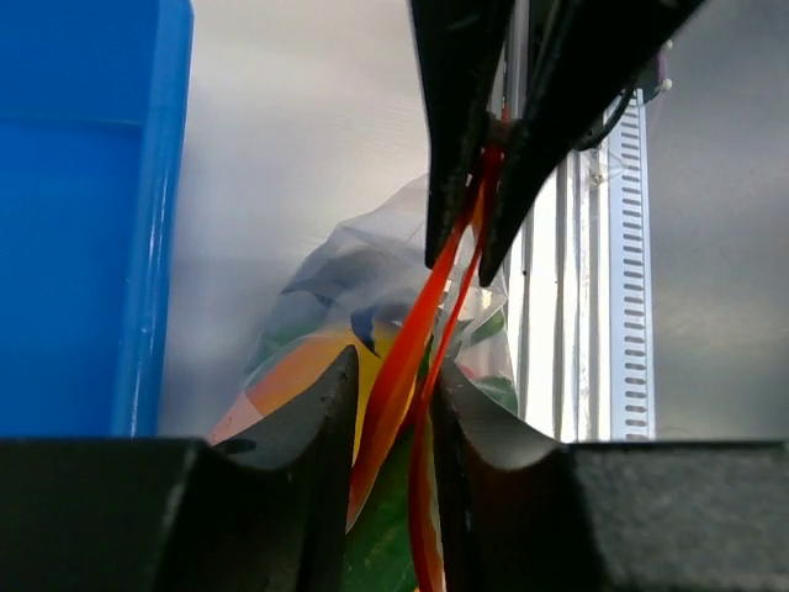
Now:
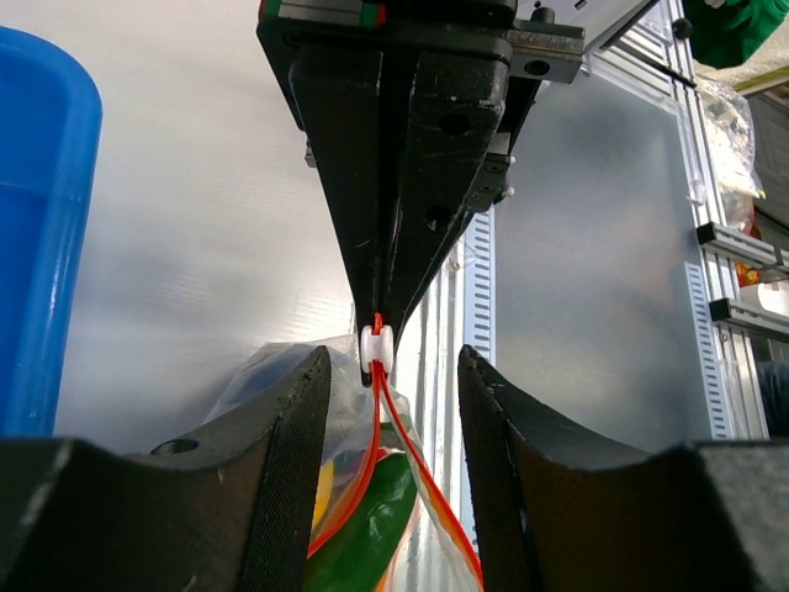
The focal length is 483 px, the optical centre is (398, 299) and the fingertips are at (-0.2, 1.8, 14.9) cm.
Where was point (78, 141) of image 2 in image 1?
[169, 48]
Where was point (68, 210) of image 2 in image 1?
[165, 126]
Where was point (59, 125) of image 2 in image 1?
[153, 37]
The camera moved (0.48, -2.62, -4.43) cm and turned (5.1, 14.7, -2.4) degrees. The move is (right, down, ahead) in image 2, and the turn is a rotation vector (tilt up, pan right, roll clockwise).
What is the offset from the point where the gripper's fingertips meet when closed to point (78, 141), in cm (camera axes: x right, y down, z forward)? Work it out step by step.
Same point in image 1: (169, 48)
Lens distortion: small
Corrected for the turn = (169, 48) rotated by (-5.1, -14.7, 2.4) degrees = (20, 50)
Disparity in y = 50 − 141 = -91 px
Pixels from centre = 50 − 299 = -249 px
Depth = (focal length × move down − pixels from centre × move ahead) / disparity = (483 × (-2.62) − (-249) × (-4.43)) / (-91) = (-1265.46 − 1103.07) / (-91) = -2368.53 / (-91) = 26.0 cm
Right of the camera ≈ -17.5 cm
Down from the camera ≈ -8.6 cm
From the fingertips = (right, down, depth) − fingertips = (-17.5, -8.6, 26.0) − (-0.2, 1.8, 14.9) = (-17.3, -10.4, 11.1) cm
Would the fingertips close on that exact spot? no
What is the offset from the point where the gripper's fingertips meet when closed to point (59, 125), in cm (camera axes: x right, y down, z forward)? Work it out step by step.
Same point in image 1: (153, 37)
Lens distortion: small
Corrected for the turn = (153, 37) rotated by (-5.1, -14.7, 2.4) degrees = (1, 35)
Disparity in y = 35 − 125 = -90 px
Pixels from centre = 35 − 299 = -264 px
Depth = (focal length × move down − pixels from centre × move ahead) / disparity = (483 × (-2.62) − (-264) × (-4.43)) / (-90) = (-1265.46 − 1169.52) / (-90) = -2434.98 / (-90) = 27.1 cm
Right of the camera ≈ -19.3 cm
Down from the camera ≈ -9.9 cm
From the fingertips = (right, down, depth) − fingertips = (-19.3, -9.9, 27.1) − (-0.2, 1.8, 14.9) = (-19.1, -11.7, 12.2) cm
Would the fingertips close on that exact spot? no
